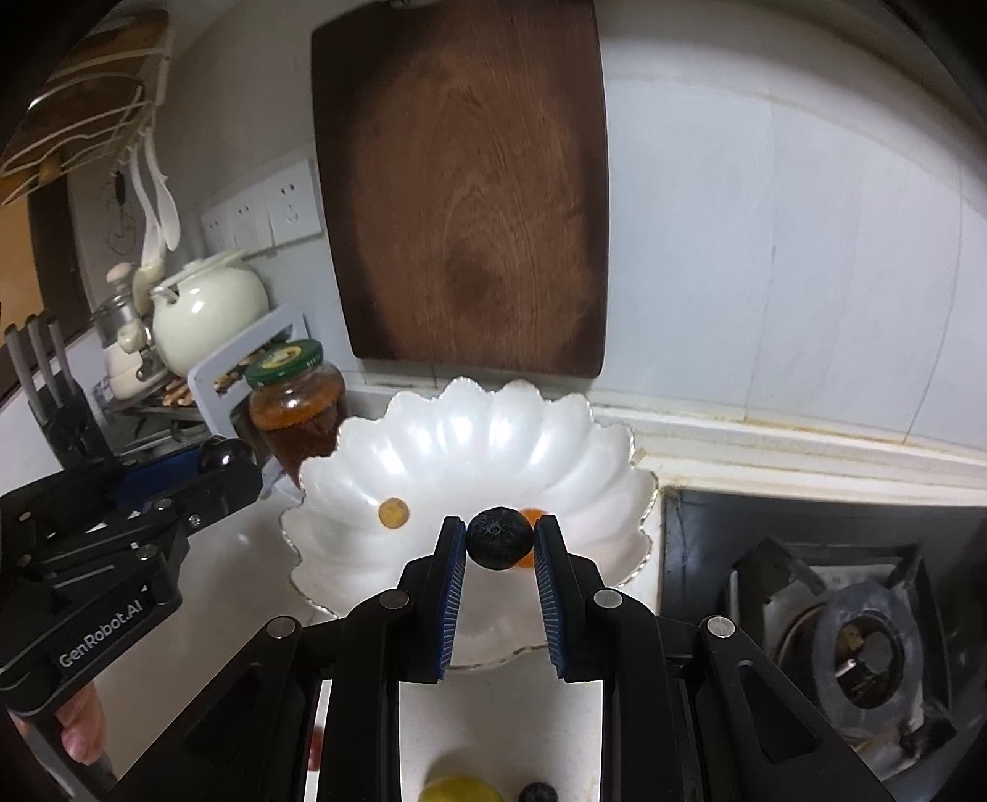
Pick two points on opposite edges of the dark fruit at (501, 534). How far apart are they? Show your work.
True size ≈ 2.2 cm
Endpoints: (472, 559), (524, 516)
Size in pixels = √((524 - 472)² + (559 - 516)²) = 67 px
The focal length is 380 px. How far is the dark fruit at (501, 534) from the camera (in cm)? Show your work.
Depth = focal length · true size / size in pixels = 380 · 2.2 / 67 = 12.5 cm
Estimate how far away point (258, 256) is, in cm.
39.2
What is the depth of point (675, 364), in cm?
32.8
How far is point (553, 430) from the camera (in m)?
0.36
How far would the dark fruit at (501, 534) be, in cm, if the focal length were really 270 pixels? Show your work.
Depth = focal length · true size / size in pixels = 270 · 2.2 / 67 = 8.9 cm
